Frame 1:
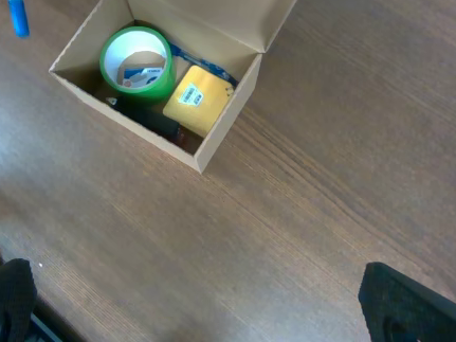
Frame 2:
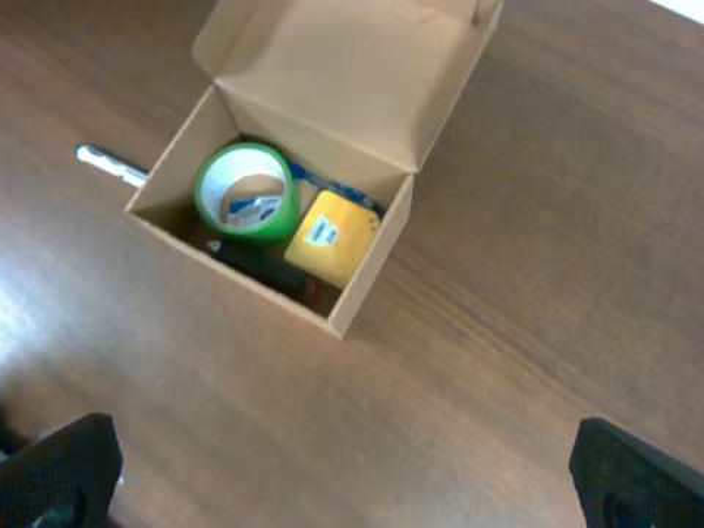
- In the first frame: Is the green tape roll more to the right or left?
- Left
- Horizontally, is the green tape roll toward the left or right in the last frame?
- Left
